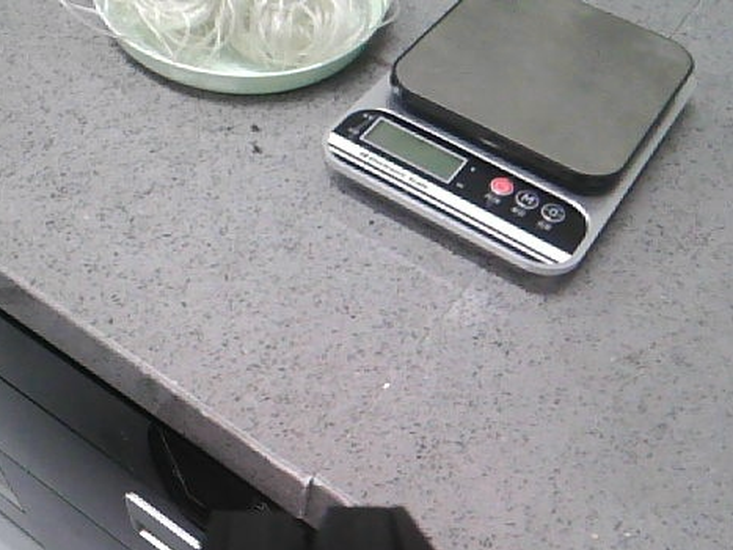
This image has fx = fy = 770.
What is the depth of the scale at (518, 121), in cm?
41.3
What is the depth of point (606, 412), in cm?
35.3
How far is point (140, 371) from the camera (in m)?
0.352
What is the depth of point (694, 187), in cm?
44.0
